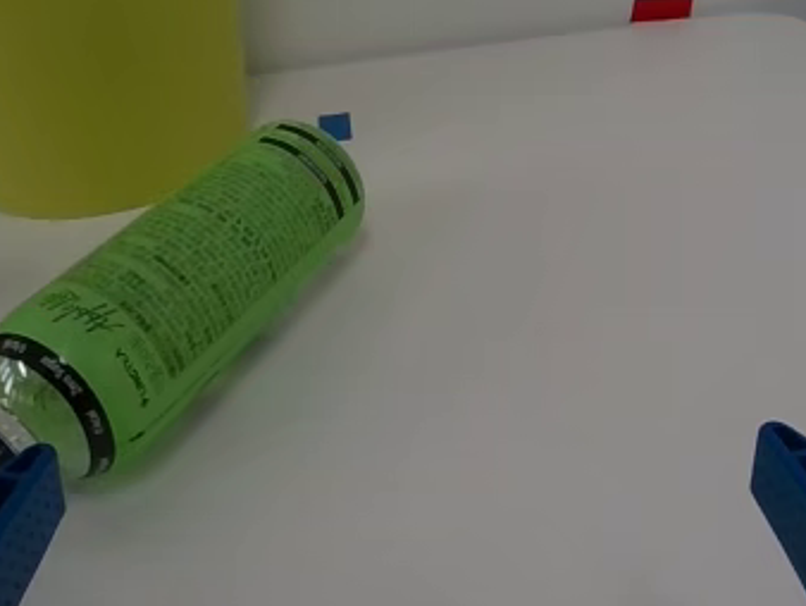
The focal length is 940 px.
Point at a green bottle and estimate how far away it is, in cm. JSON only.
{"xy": [103, 361], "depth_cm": 28.7}
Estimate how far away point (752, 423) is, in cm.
31.4
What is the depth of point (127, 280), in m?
0.308
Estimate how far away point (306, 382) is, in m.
0.351
